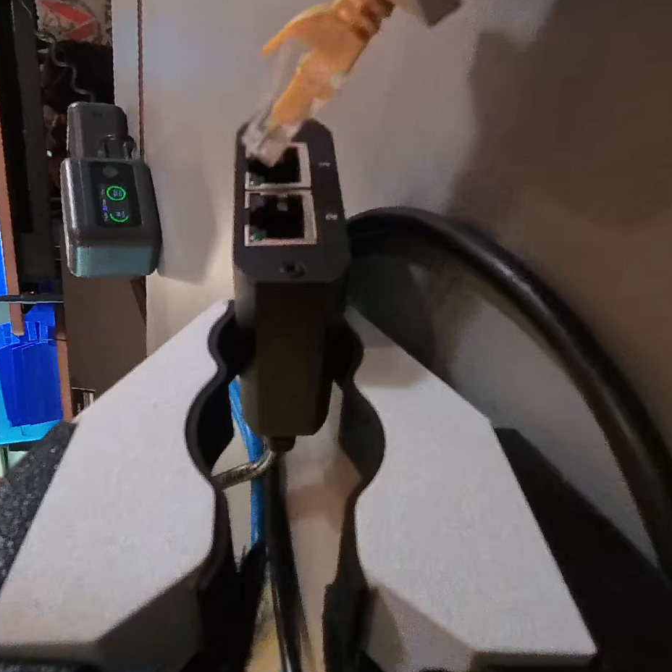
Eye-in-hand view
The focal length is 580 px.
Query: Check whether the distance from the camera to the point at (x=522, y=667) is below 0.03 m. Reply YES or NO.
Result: NO
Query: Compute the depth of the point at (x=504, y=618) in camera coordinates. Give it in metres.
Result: About 0.066 m
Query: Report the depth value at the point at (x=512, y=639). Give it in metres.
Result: About 0.064 m
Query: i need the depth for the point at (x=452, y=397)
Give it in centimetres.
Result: About 10.2 cm
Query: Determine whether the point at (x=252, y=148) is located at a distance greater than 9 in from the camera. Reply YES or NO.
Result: NO
